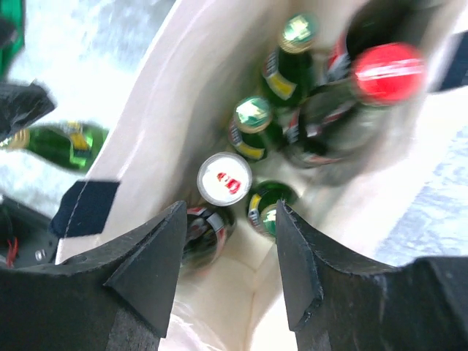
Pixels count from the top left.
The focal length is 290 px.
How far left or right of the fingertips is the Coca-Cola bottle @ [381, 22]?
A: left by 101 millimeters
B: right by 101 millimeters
B: right by 101 millimeters
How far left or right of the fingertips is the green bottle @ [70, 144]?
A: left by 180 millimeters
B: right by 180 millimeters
A: left by 180 millimeters
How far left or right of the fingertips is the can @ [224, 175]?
left by 10 millimeters
